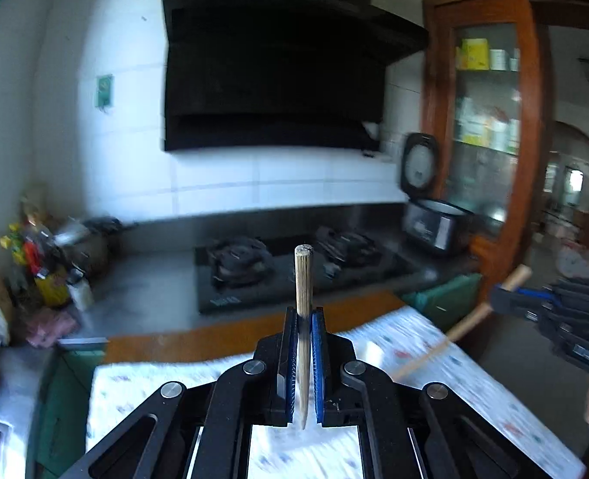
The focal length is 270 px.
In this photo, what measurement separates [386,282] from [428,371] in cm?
39.6

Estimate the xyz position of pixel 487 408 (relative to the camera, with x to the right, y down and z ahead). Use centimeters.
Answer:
(36.5, 31.9, 32.9)

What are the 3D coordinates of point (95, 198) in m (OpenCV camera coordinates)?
(-0.789, -0.167, 0.832)

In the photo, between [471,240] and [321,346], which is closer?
[321,346]

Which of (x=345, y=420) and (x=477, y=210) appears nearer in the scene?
(x=345, y=420)

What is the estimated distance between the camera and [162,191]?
3.064ft

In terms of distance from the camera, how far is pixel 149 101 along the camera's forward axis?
78.4cm

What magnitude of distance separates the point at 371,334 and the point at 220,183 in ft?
2.543

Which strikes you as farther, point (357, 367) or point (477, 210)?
point (477, 210)

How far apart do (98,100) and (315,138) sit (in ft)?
2.912

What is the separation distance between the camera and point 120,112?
2.480ft

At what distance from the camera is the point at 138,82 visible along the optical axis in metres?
0.736

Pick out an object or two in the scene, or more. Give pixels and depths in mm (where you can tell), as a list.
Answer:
- patterned cloth (432,357): 482 mm
- wooden chopstick (304,279)

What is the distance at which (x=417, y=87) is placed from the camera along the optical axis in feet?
3.666

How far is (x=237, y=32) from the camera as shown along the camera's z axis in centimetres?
70.8

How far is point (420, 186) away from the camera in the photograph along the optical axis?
1.142 m

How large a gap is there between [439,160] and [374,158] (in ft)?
1.138

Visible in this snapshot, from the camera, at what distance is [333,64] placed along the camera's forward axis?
864 mm
